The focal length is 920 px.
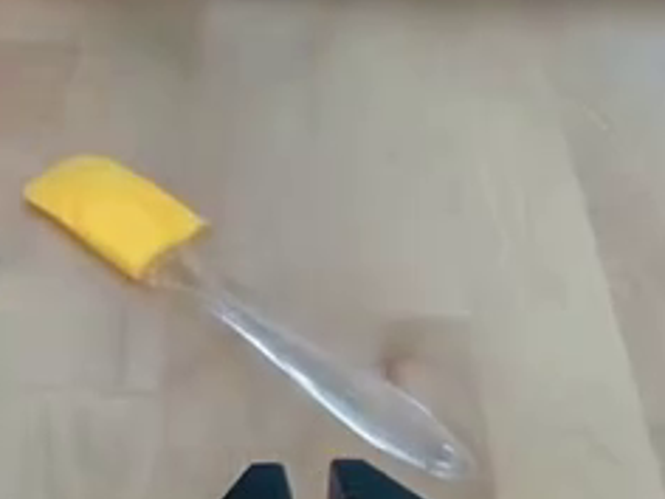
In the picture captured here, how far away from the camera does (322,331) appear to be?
0.917ft

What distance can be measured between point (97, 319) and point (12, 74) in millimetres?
128

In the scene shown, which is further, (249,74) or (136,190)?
(249,74)

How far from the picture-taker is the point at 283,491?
94 millimetres

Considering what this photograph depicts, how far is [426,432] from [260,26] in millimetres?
196

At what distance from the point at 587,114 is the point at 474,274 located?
3.88 inches

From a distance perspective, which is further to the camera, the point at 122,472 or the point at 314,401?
the point at 314,401

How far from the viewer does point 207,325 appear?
276mm

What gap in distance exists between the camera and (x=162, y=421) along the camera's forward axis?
252 millimetres

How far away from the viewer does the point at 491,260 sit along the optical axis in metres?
0.307

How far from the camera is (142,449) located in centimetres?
24.5

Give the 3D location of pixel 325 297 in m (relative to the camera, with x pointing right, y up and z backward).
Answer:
(-0.003, -0.015, -0.289)

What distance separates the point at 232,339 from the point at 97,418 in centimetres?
4.8

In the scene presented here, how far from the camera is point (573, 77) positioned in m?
0.378

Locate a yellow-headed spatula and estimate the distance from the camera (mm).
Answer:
(108,218), 294 mm

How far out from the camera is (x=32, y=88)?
0.343 metres

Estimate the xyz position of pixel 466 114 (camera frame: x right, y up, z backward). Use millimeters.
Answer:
(48, 50, -356)

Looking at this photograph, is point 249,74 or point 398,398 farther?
point 249,74
